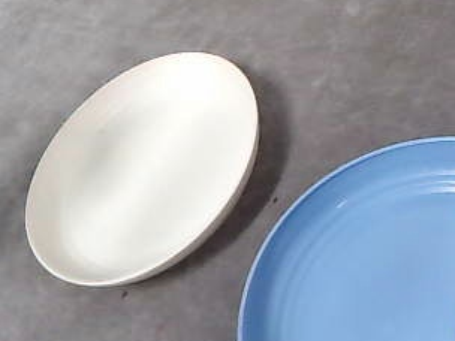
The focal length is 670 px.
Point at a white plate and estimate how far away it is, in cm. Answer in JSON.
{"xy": [141, 174], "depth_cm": 51.8}
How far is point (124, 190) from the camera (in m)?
0.518
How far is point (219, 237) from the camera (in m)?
0.447
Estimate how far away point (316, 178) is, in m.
0.435
